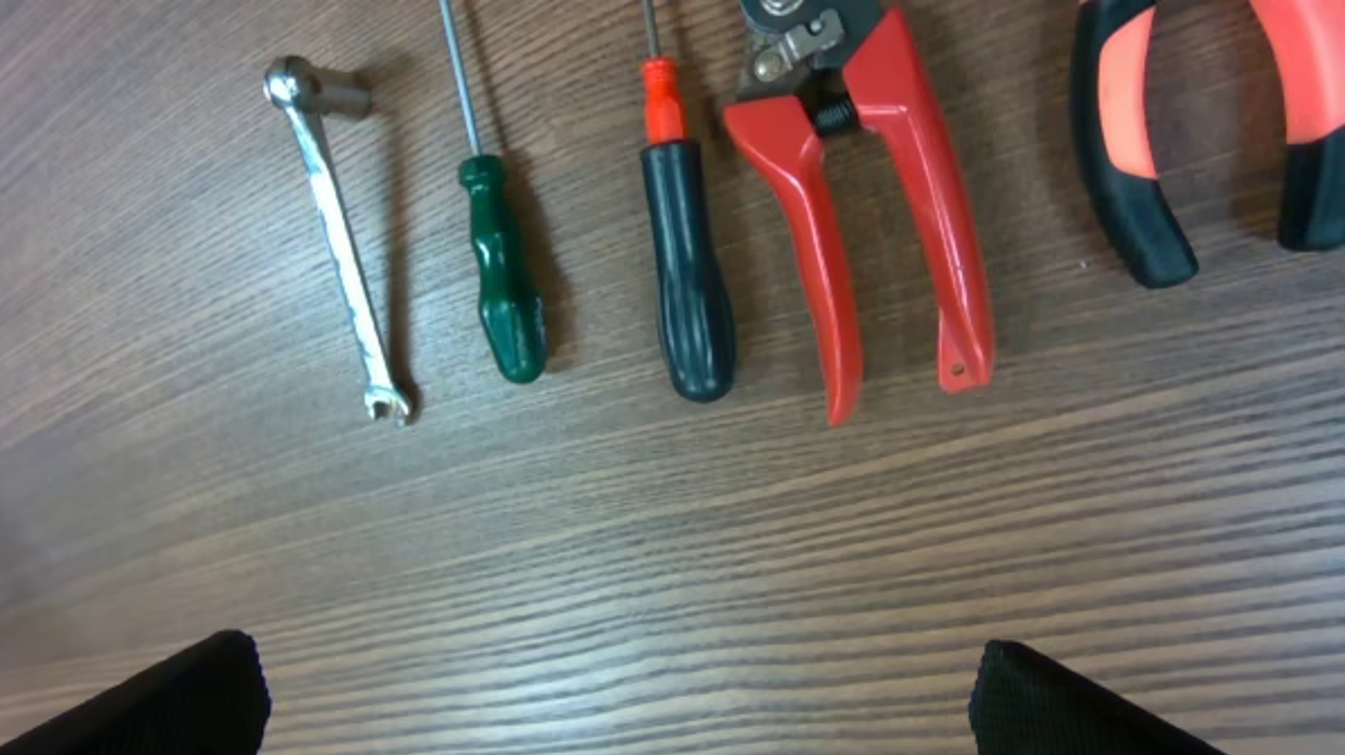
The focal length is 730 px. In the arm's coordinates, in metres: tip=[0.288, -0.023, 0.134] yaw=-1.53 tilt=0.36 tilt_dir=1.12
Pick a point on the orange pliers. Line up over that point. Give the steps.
Orange pliers: pixel (821, 41)
Spot straight below the gripper: (768, 401)
Error right in the image ≈ 0.010 m
Error up in the image ≈ 0.100 m
Image right, in the arm's axes = (cos(yaw), sin(yaw)) = (cos(-1.53), sin(-1.53)) = (0.041, -0.999)
Image up, in the arm's axes = (-sin(yaw), cos(yaw)) = (0.999, 0.041)
Move = error right · image right + error up · image up = 0.010 · (0.041, -0.999) + 0.100 · (0.999, 0.041) = (0.100, -0.006) m
Target = tip + move = (0.288, -0.023) + (0.100, -0.006) = (0.388, -0.029) m
Distance to move = √(0.100² + (-0.006)²) = 0.100 m
Lined up already (within 0.02 m)? 0.100 ≥ 0.02, so no
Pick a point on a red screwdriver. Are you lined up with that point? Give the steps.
Red screwdriver: pixel (697, 314)
Spot straight below the gripper: (768, 401)
Error right in the image ≈ -0.019 m
Error up in the image ≈ 0.029 m
Image right, in the arm's axes = (cos(yaw), sin(yaw)) = (cos(-1.53), sin(-1.53)) = (0.041, -0.999)
Image up, in the arm's axes = (-sin(yaw), cos(yaw)) = (0.999, 0.041)
Move = error right · image right + error up · image up = -0.019 · (0.041, -0.999) + 0.029 · (0.999, 0.041) = (0.028, 0.020) m
Target = tip + move = (0.288, -0.023) + (0.028, 0.020) = (0.316, -0.003) m
Distance to move = √(0.028² + 0.020²) = 0.034 m
Lined up (within 0.02 m)? 0.034 ≥ 0.02, so no
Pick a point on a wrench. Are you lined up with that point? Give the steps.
Wrench: pixel (312, 91)
Spot straight below the gripper: (768, 401)
Error right in the image ≈ -0.142 m
Error up in the image ≈ 0.094 m
Image right, in the arm's axes = (cos(yaw), sin(yaw)) = (cos(-1.53), sin(-1.53)) = (0.041, -0.999)
Image up, in the arm's axes = (-sin(yaw), cos(yaw)) = (0.999, 0.041)
Move = error right · image right + error up · image up = -0.142 · (0.041, -0.999) + 0.094 · (0.999, 0.041) = (0.088, 0.146) m
Target = tip + move = (0.288, -0.023) + (0.088, 0.146) = (0.376, 0.123) m
Distance to move = √(0.088² + 0.146²) = 0.170 m
Lined up (within 0.02 m)? 0.170 ≥ 0.02, so no
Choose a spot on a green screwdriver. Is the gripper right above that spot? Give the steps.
Green screwdriver: pixel (512, 305)
Spot straight below the gripper: (768, 401)
Error right in the image ≈ -0.079 m
Error up in the image ≈ 0.028 m
Image right, in the arm's axes = (cos(yaw), sin(yaw)) = (cos(-1.53), sin(-1.53)) = (0.041, -0.999)
Image up, in the arm's axes = (-sin(yaw), cos(yaw)) = (0.999, 0.041)
Move = error right · image right + error up · image up = -0.079 · (0.041, -0.999) + 0.028 · (0.999, 0.041) = (0.025, 0.080) m
Target = tip + move = (0.288, -0.023) + (0.025, 0.080) = (0.313, 0.057) m
Distance to move = √(0.025² + 0.080²) = 0.084 m
Lined up (within 0.02 m)? 0.084 ≥ 0.02, so no
